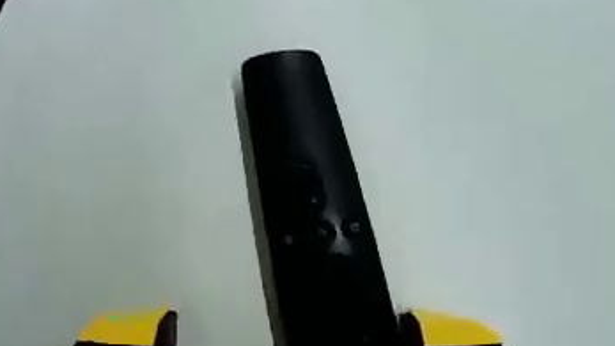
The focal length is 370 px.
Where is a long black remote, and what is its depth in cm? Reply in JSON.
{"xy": [330, 283], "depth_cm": 11.6}
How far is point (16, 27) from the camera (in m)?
0.204
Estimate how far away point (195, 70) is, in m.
0.176
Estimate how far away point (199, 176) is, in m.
0.148
